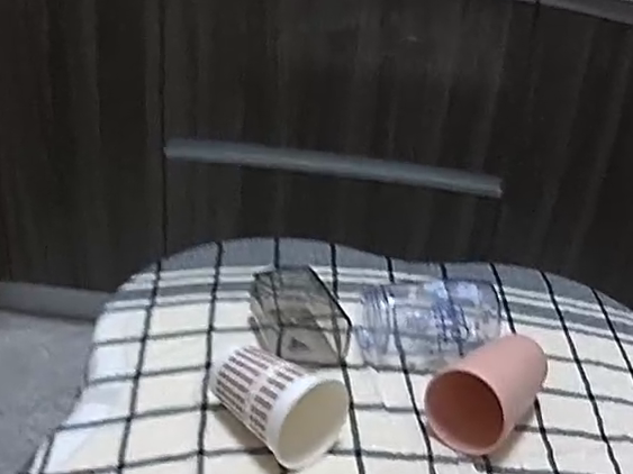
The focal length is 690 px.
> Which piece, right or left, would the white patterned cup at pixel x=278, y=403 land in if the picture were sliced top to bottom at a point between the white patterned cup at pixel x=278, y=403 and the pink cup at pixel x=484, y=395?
left
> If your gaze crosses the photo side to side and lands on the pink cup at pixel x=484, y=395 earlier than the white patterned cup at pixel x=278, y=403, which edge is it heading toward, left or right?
left
